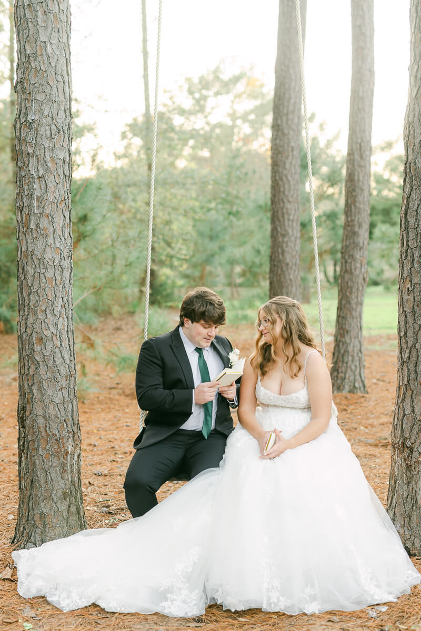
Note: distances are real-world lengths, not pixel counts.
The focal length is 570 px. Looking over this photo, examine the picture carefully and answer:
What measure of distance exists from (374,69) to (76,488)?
6188 millimetres

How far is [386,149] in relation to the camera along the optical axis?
40.6ft

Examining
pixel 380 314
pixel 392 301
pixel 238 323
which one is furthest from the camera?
pixel 392 301

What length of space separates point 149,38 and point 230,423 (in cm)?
1047

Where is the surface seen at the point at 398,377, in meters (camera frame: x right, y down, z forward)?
(1.04, 0.34, 3.15)

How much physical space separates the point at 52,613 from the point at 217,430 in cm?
135

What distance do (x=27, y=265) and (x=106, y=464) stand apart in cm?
252

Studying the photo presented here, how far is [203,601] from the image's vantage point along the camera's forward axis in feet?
8.48

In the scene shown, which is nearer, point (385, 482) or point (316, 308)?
point (385, 482)

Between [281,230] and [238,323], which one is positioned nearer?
[281,230]

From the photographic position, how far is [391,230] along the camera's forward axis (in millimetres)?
11953

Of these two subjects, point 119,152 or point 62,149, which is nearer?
point 62,149

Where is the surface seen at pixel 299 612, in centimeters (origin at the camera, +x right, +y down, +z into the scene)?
(39, 131, 252)

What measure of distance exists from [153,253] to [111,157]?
8.76 ft

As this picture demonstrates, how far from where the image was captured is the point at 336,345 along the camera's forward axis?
23.8ft

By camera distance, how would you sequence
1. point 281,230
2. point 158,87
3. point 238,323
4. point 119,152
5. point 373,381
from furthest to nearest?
1. point 238,323
2. point 119,152
3. point 373,381
4. point 281,230
5. point 158,87

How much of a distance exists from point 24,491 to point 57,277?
46.2 inches

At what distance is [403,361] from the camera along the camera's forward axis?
10.2 ft

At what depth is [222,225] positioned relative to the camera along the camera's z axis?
1389 cm

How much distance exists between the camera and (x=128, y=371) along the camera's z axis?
8.25 metres

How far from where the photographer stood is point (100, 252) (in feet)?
26.0

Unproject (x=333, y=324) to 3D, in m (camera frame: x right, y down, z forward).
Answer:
(3.14, 0.23, 14.57)

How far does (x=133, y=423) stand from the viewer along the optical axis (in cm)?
659
